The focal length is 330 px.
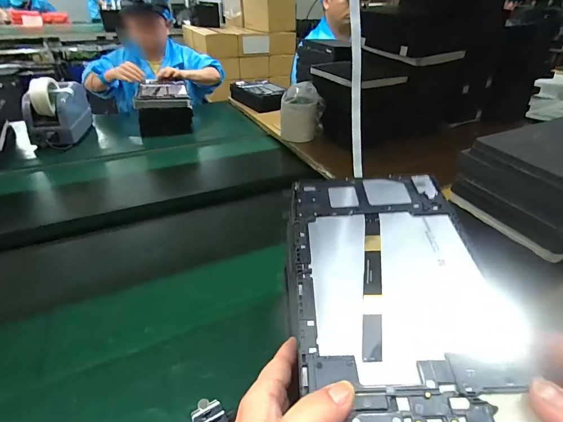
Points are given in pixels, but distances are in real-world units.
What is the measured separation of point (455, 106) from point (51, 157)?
3.656 feet

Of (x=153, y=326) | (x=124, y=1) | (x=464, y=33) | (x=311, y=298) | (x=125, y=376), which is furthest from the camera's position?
(x=124, y=1)

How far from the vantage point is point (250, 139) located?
1.066m

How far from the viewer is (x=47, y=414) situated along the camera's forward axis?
1.129 feet

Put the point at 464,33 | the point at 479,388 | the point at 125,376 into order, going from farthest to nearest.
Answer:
the point at 464,33 → the point at 125,376 → the point at 479,388

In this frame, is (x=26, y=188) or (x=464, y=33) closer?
(x=464, y=33)

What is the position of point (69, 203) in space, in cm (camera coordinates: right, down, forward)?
(-62.0, -2.1, 97.3)

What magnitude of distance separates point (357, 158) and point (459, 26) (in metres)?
0.694

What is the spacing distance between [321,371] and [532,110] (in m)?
1.265

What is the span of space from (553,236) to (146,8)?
4.268ft

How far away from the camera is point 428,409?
19.7 centimetres

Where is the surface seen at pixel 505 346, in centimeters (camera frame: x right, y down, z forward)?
(14.3, 8.7, 21.4)

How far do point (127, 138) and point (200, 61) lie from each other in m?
0.430

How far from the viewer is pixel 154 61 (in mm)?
1256

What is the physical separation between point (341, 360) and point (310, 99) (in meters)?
0.793

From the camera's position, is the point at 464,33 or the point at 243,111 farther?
the point at 243,111

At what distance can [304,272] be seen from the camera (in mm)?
277

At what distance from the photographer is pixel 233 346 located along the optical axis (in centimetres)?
41.3

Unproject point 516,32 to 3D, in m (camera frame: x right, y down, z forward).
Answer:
(0.610, -0.463, 0.865)

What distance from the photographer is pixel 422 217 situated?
31.4 centimetres

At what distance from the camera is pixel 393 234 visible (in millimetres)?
302

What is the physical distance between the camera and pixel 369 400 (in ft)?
0.664

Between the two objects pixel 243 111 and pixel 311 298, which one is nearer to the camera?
pixel 311 298
